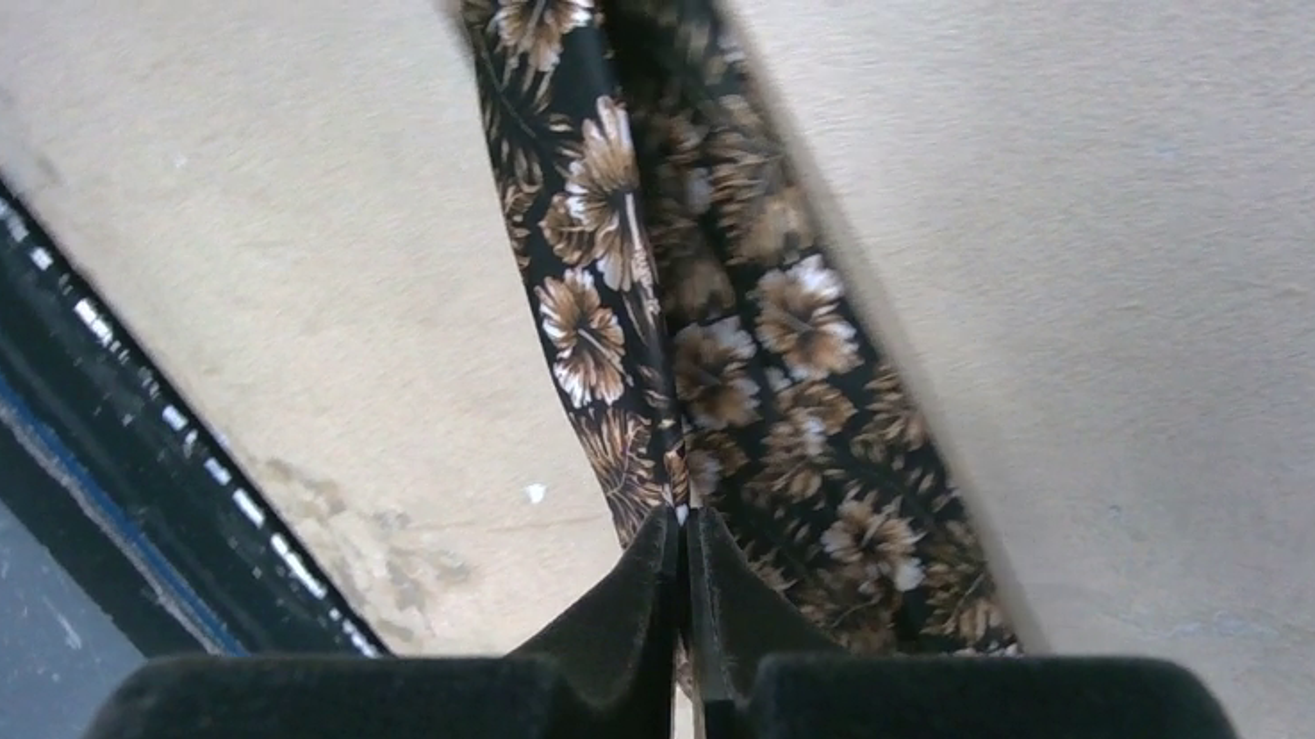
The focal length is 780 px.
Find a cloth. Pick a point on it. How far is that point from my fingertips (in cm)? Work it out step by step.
Where the fingertips would meet: pixel (682, 520), depth: about 15.0 cm
Cloth: pixel (741, 409), depth: about 17.1 cm
Forward = object depth - fingertip depth = 17.1 - 15.0 = 2.1 cm
Right of the fingertips: about 1.3 cm
Down from the fingertips: about -2.2 cm
Distance = sqrt(forward^2 + right^2 + down^2) = sqrt(2.1^2 + 1.3^2 + (-2.2)^2) = 3.3 cm
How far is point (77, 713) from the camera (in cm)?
34.9
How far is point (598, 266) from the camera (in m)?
0.156
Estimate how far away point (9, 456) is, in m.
0.271
